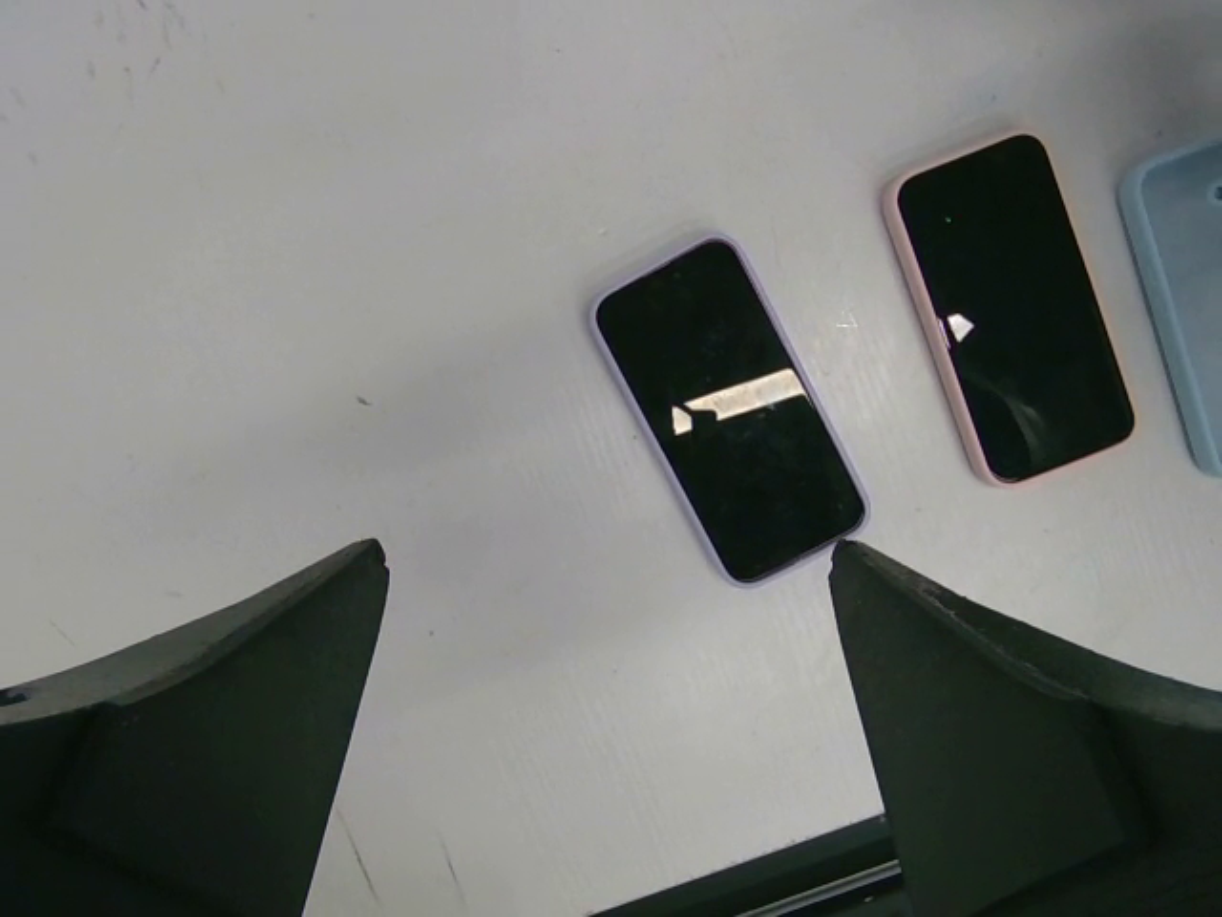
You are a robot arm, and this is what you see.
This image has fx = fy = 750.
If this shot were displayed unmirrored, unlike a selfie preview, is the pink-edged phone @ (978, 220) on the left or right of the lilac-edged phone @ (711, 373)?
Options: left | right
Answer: right
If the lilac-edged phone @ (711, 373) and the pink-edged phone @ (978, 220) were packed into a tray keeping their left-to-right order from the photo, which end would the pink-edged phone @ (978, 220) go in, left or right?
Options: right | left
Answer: right
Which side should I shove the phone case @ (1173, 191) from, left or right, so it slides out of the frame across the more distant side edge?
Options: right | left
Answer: right
